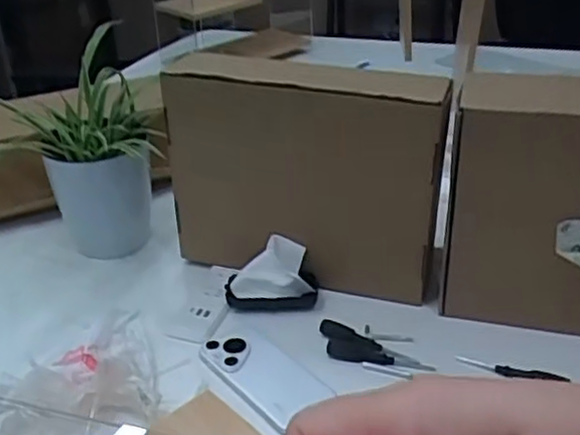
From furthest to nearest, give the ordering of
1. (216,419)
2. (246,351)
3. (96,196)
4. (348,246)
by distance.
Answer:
(348,246) → (96,196) → (246,351) → (216,419)

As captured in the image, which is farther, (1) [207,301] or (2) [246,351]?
(1) [207,301]

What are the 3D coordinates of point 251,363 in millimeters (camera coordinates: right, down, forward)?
(-42, 156, 734)

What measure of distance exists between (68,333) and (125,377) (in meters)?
0.17

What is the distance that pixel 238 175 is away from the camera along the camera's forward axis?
40.50 inches

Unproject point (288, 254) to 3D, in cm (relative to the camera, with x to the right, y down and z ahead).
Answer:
(-0.2, 4.5, 83.3)

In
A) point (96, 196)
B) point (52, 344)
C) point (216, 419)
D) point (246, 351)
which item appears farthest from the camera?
point (96, 196)

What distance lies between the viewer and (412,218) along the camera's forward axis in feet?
3.44

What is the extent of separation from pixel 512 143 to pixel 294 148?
297 millimetres

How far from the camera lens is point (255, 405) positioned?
0.68 meters

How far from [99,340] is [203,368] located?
0.14 metres

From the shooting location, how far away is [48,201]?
1.03 meters

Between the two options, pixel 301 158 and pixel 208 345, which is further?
pixel 301 158

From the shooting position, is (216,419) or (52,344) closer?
(216,419)

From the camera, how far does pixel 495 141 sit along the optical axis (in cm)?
71.9

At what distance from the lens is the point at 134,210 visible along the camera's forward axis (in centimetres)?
95.9

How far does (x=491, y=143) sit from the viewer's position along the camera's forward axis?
72.2cm

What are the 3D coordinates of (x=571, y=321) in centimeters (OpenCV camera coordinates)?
(32.1, 11.9, 79.7)

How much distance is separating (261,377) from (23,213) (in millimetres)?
537

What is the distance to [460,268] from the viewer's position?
86.9cm

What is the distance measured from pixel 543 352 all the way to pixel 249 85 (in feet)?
1.44

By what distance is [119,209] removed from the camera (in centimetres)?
93.0

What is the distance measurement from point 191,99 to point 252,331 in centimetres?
30.9
